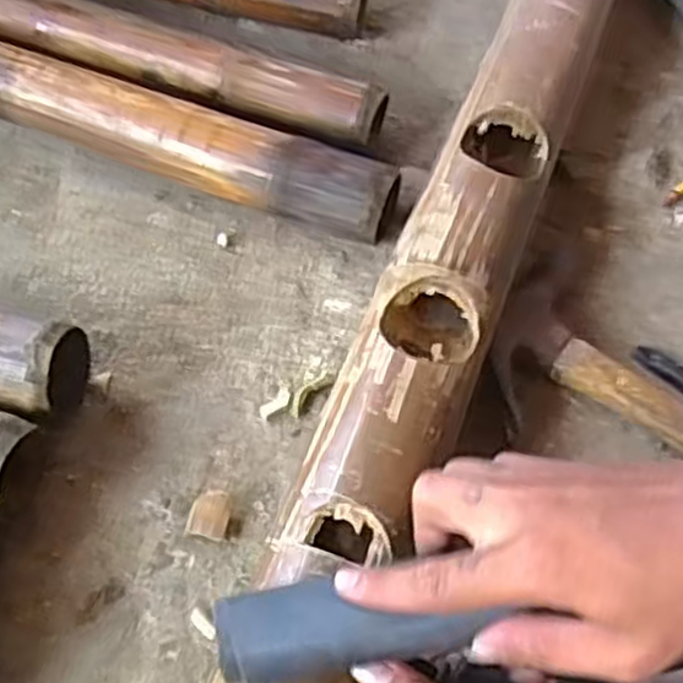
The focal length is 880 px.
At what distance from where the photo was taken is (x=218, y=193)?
0.646m

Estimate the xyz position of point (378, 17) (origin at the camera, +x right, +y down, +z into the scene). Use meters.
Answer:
(0.031, -0.295, 0.816)

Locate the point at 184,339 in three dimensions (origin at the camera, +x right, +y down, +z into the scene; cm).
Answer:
(-10.9, -0.2, 59.8)

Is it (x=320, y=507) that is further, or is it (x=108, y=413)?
(x=108, y=413)

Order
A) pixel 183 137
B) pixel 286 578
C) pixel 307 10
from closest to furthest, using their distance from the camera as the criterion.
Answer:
1. pixel 286 578
2. pixel 183 137
3. pixel 307 10

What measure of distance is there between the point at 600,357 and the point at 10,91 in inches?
18.79

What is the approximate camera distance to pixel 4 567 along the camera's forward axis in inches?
19.21

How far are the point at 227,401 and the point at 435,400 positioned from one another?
0.483 feet

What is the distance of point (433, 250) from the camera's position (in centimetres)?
54.8

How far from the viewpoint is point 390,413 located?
0.484 m

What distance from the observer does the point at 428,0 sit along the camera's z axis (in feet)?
2.707

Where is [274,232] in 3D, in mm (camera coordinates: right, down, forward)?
(-52, -82, 663)

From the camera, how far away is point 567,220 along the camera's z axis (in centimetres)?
68.5

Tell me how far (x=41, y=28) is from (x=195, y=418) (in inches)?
14.92

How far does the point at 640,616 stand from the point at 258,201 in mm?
405

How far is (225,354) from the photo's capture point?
0.595m

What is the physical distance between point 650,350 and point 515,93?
19.9 cm

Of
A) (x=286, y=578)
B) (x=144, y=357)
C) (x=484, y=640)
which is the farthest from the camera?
(x=144, y=357)

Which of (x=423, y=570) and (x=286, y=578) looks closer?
(x=423, y=570)

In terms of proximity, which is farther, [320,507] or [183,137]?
[183,137]

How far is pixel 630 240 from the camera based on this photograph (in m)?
0.680

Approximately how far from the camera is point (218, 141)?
0.637m

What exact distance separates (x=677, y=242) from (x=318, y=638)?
0.449m
